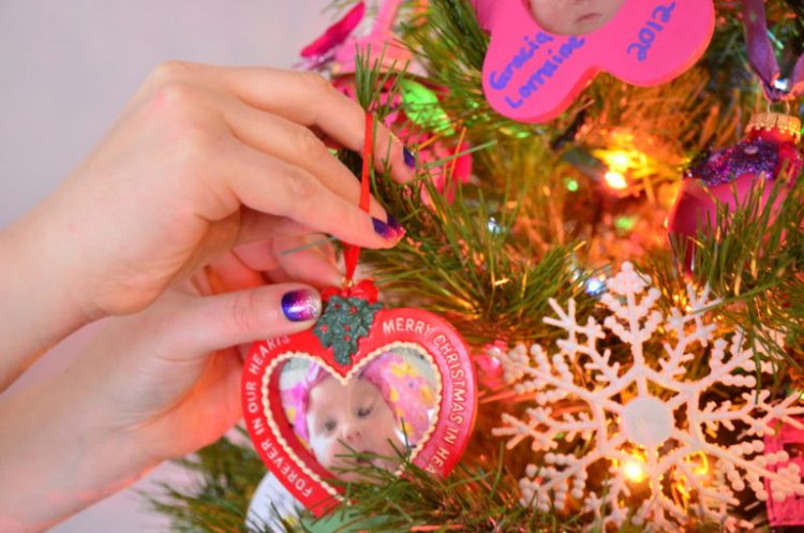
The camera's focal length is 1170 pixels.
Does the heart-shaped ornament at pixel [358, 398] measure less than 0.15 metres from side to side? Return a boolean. True
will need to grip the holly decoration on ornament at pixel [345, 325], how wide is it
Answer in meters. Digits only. 0.019
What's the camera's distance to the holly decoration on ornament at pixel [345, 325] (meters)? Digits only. 0.375
